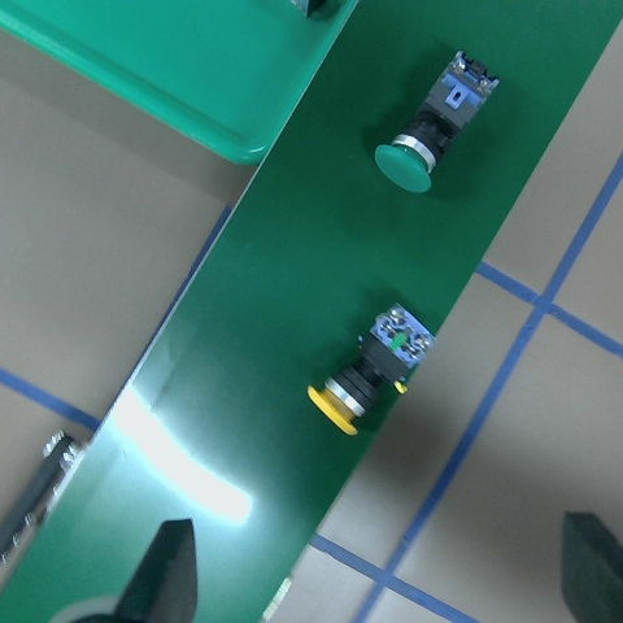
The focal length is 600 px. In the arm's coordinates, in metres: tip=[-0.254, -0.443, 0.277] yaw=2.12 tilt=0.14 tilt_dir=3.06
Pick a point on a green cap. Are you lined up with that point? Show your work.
Green cap: pixel (403, 165)
Going straight down, the gripper lands at: (323, 411)
Offset right in the image ≈ 0.048 m
Offset up in the image ≈ 0.142 m
Image right, in the arm's axes = (cos(yaw), sin(yaw)) = (cos(2.12), sin(2.12)) = (-0.522, 0.853)
Image up, in the arm's axes = (-sin(yaw), cos(yaw)) = (-0.853, -0.522)
Move = offset right · image right + offset up · image up = 0.048 · (-0.522, 0.853) + 0.142 · (-0.853, -0.522) = (-0.146, -0.033) m
Target = tip + move = (-0.254, -0.443) + (-0.146, -0.033) = (-0.400, -0.476) m
Length of the move = √((-0.146)² + (-0.033)²) = 0.150 m
Lined up (within 0.02 m)? 0.150 ≥ 0.02, so no
